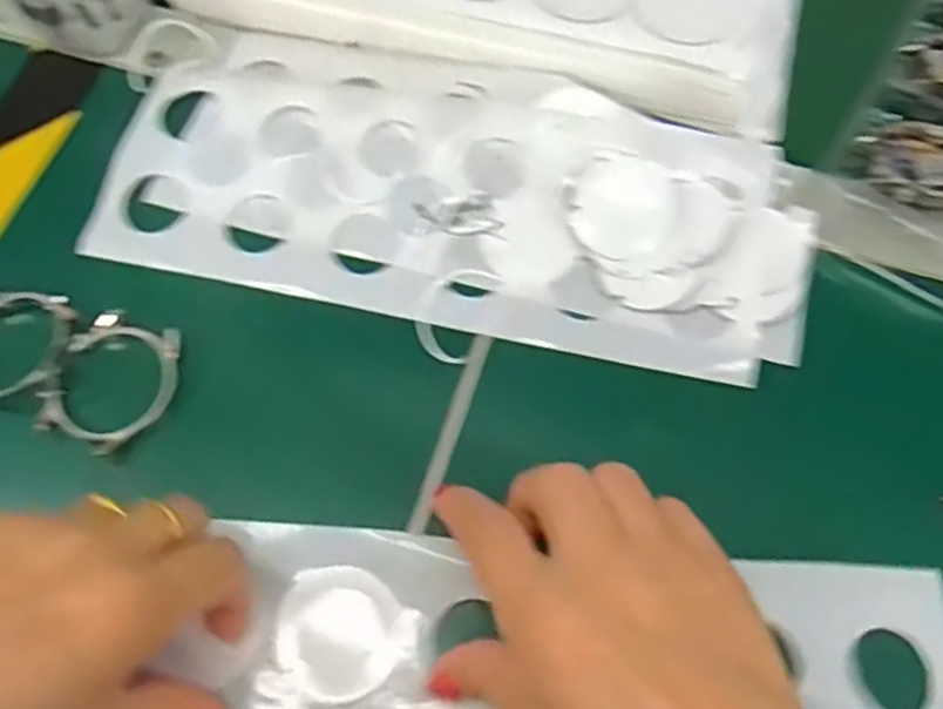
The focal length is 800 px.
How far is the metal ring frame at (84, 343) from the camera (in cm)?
30.2
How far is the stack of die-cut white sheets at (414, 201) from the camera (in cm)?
34.0
